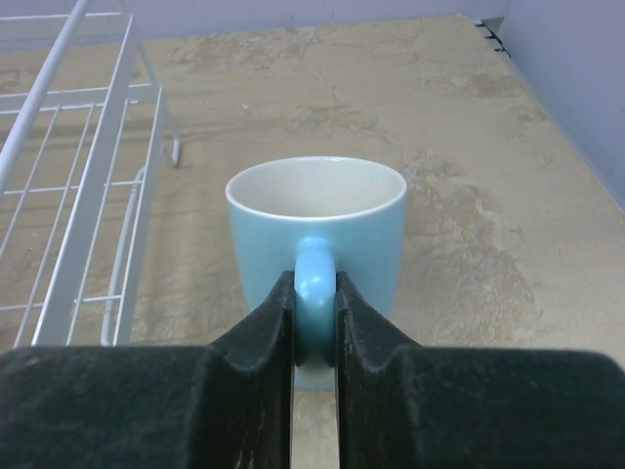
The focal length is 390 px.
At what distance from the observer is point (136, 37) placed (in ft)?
0.805

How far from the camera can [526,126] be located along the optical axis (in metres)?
0.359

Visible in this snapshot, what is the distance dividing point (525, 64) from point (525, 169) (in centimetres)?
20.1

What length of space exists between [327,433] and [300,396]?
0.083ft

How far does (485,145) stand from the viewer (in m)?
0.343

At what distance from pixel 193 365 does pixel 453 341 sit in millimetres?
234

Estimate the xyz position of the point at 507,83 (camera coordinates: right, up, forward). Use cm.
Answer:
(19.7, 16.3, 39.7)

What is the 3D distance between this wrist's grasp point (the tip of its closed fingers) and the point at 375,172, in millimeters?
64

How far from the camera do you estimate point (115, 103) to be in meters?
0.206

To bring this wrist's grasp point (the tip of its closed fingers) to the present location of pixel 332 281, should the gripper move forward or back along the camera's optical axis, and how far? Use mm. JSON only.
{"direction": "back", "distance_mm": 26}

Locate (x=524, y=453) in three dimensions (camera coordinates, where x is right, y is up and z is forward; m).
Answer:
(0.016, -0.017, 0.030)

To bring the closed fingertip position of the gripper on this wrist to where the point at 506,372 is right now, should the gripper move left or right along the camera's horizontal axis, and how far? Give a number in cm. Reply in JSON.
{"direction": "right", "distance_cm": 1.8}

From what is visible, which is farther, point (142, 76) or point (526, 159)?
point (142, 76)

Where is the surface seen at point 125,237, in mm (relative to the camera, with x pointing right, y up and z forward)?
(-140, 1, 276)

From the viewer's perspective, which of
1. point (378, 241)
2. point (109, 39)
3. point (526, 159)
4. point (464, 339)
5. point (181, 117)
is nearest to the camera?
point (378, 241)

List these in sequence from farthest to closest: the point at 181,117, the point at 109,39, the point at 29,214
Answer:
the point at 109,39, the point at 181,117, the point at 29,214

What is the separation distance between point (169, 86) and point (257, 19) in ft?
0.469

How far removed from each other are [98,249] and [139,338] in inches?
3.20

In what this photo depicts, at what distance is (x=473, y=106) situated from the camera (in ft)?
1.226

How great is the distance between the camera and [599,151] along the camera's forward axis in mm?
359

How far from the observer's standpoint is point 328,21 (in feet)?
1.517

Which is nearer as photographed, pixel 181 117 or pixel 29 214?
pixel 29 214

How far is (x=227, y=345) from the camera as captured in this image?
8.0 centimetres

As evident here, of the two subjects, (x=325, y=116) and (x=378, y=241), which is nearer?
(x=378, y=241)

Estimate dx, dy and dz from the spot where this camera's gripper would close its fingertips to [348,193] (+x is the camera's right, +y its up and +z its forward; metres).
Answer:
(0.016, 0.038, 0.041)

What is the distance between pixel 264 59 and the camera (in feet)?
1.371

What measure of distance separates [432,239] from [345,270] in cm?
15.2
